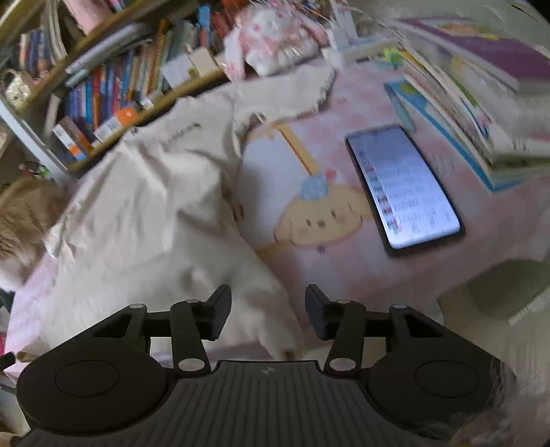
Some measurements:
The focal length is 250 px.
For this photo, is the point at 276,252 or the point at 99,196 closer to the camera?

point at 276,252

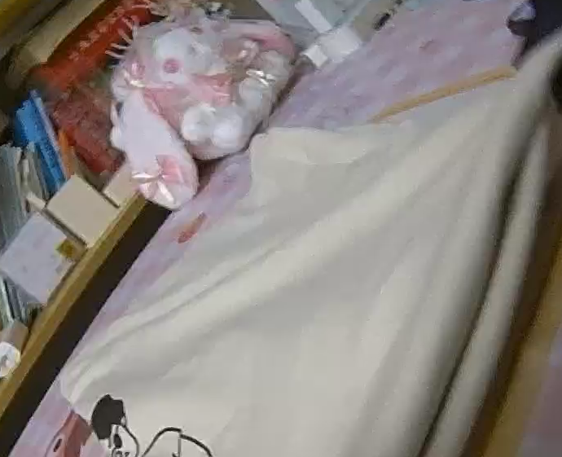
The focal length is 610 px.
For this photo, is the point at 364,147 or the point at 271,286 closer to the camera?

point at 271,286

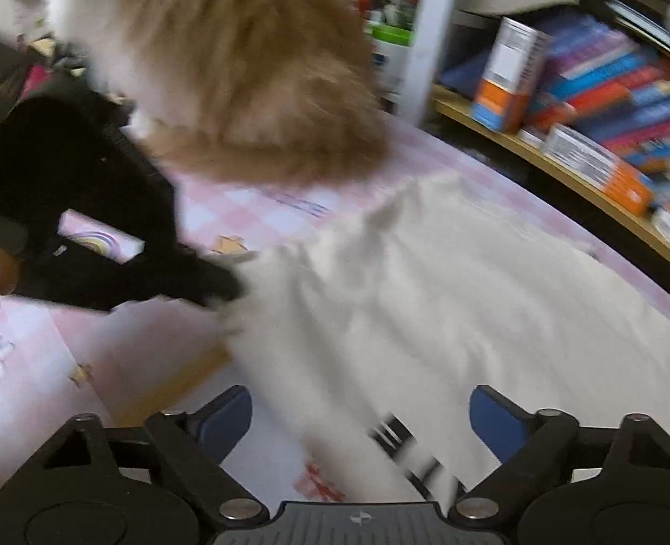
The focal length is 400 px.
For this photo, is the point at 501,246 or the point at 232,368 closer to the camera?

point at 232,368

